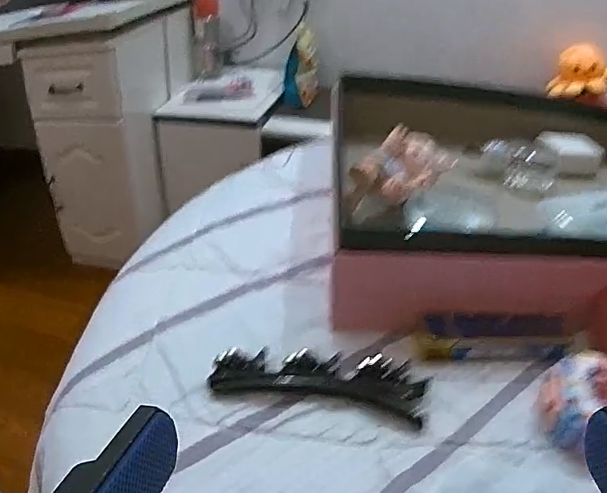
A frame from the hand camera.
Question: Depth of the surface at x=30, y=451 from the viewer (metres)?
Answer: Its depth is about 0.912m.

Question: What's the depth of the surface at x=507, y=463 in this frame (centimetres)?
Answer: Roughly 17.3cm.

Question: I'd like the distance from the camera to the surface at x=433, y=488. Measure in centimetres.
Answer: Close to 16.6cm.

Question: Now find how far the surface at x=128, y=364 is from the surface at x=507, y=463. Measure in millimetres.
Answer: 172mm or so.

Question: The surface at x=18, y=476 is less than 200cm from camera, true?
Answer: yes

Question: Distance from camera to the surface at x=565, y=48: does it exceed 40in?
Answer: yes

